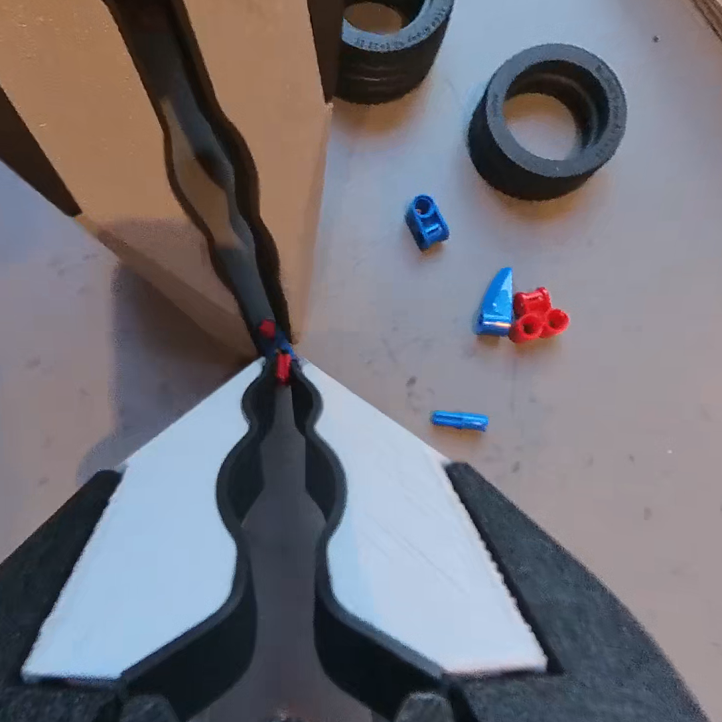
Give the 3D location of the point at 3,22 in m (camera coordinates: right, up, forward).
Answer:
(-0.064, 0.059, 0.094)

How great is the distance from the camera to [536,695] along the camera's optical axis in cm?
6.1

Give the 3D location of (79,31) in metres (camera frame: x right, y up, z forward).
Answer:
(-0.053, 0.060, 0.100)

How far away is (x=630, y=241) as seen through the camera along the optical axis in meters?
0.189

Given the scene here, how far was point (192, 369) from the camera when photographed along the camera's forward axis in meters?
0.161

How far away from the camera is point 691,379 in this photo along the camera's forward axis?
0.183m

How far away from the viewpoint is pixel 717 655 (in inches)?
6.63

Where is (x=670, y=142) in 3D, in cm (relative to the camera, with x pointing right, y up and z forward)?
(9.5, 6.7, 19.7)

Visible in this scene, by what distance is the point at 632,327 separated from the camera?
0.602ft

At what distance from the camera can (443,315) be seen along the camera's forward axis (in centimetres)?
17.6

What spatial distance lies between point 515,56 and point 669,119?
0.058 meters

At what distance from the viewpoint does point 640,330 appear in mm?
184

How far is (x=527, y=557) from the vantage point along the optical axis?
81 millimetres
